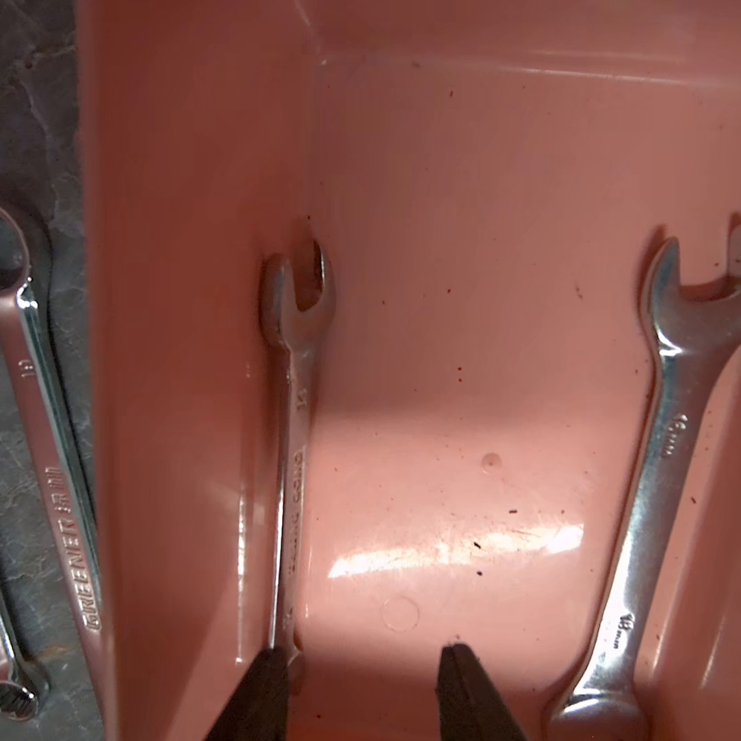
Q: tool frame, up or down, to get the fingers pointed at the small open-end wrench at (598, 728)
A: down
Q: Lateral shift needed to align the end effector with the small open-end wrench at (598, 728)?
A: right: 8.1 cm
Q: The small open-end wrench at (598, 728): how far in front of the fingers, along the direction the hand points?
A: ~3.3 cm
